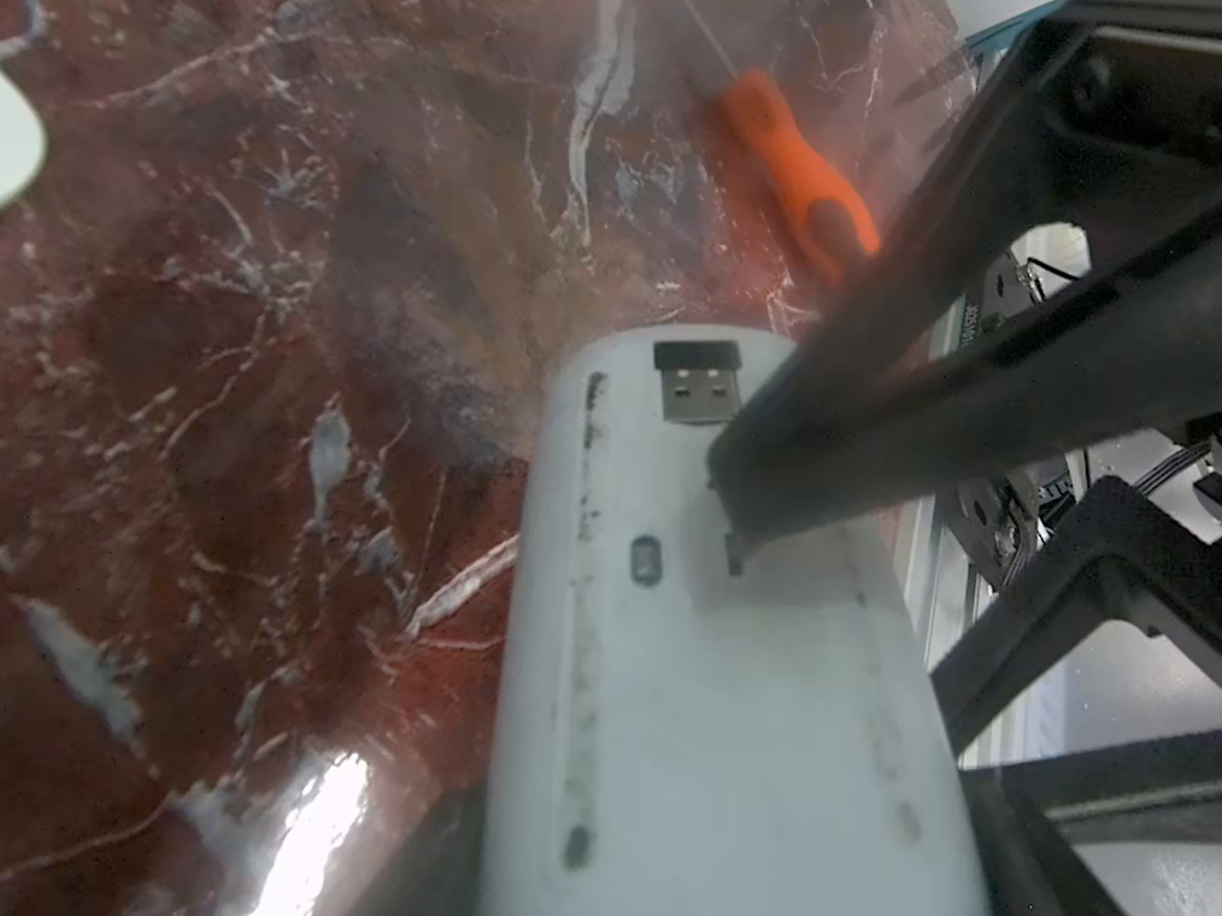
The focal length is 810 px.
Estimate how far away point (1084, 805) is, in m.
0.11
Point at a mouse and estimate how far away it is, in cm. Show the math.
Location: (699, 704)
Opposite edges: (499, 705), (935, 705)
Size in the image = 935 - 499 = 436 px
Real size: about 5.0 cm
Depth = focal length * real size / size in the image = 810 * 5.0 / 436 = 9.3 cm
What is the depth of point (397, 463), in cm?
15.2
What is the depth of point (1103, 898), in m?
0.07
